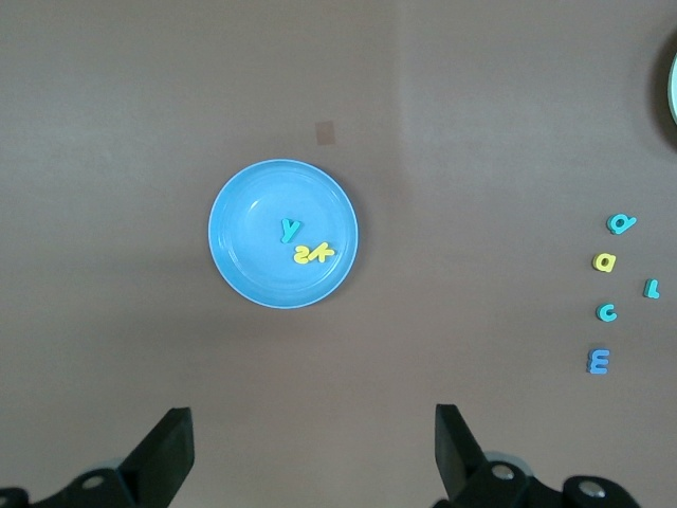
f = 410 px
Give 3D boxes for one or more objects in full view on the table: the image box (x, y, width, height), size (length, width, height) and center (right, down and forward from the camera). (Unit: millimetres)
- blue plate: [208, 159, 151, 150], [193, 192, 21], [-73, -26, 554] mm

